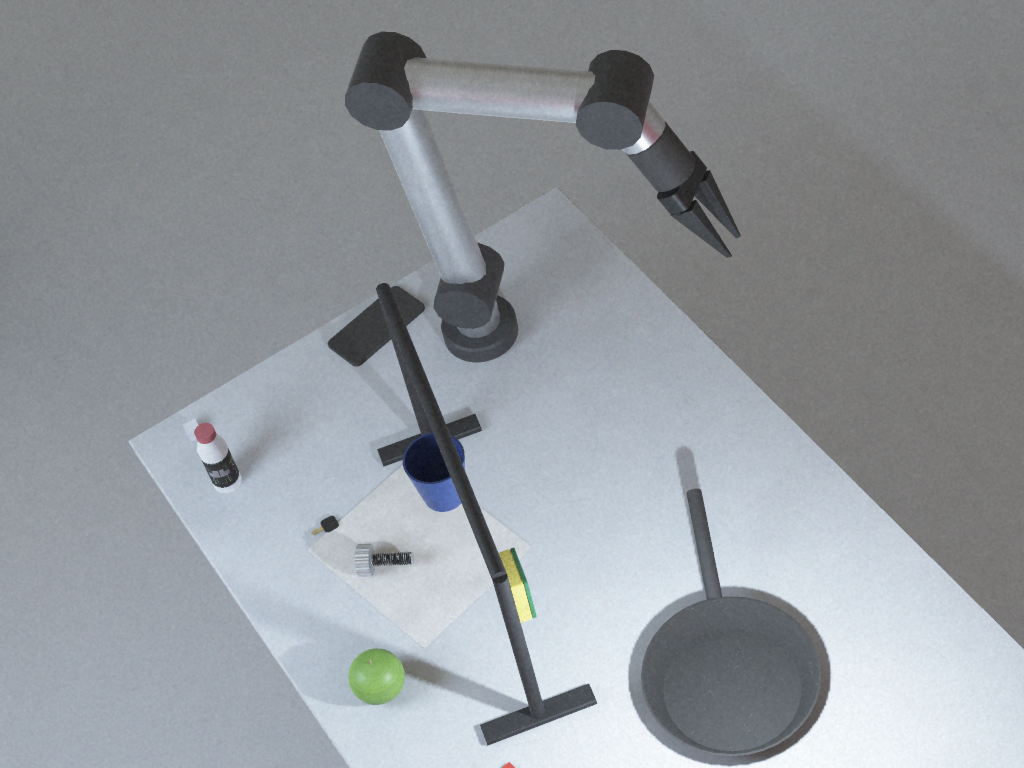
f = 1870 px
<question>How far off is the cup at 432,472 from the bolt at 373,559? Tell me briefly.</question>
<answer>~29 cm</answer>
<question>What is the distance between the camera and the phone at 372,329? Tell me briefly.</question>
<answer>About 301 cm from the camera.</answer>
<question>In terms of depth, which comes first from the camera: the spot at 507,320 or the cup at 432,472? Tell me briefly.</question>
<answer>Looks like the cup at 432,472.</answer>
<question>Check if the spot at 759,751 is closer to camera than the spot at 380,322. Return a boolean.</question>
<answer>True</answer>
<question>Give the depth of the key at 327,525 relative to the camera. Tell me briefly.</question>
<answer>279 cm or so.</answer>
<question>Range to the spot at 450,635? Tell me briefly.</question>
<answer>Looks like 265 cm.</answer>
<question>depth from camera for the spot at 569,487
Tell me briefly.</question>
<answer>It's 278 cm away.</answer>
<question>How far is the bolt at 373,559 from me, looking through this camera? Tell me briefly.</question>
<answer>Roughly 271 cm from the viewpoint.</answer>
